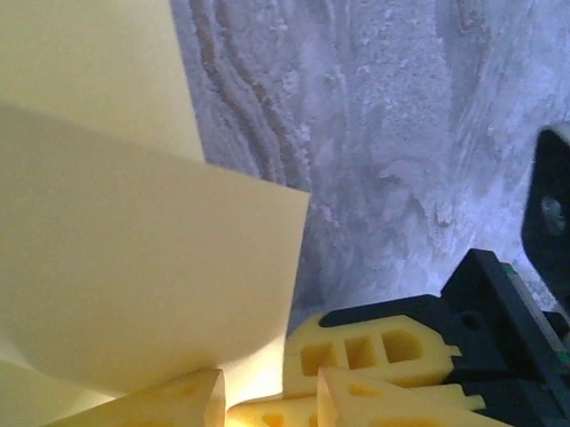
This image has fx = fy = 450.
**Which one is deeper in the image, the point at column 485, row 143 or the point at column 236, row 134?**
The point at column 485, row 143

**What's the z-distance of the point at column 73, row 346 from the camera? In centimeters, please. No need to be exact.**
7 cm

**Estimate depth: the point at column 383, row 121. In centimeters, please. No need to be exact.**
16 cm

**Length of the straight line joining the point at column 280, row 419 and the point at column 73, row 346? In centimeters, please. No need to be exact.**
6 cm

